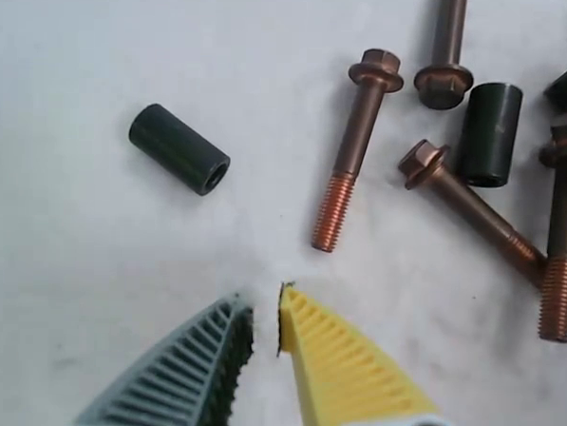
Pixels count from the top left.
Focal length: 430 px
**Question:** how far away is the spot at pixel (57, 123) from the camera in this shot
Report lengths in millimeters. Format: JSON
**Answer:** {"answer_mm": 175}

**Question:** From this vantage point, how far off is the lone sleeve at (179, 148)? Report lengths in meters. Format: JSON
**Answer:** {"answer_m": 0.16}

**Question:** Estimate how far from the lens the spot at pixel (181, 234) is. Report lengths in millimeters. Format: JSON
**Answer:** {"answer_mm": 168}

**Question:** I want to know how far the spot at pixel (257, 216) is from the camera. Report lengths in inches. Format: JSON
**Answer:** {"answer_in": 7}

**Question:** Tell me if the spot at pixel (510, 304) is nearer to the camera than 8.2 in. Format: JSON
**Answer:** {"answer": true}

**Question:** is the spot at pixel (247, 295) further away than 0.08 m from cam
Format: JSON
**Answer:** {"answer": true}

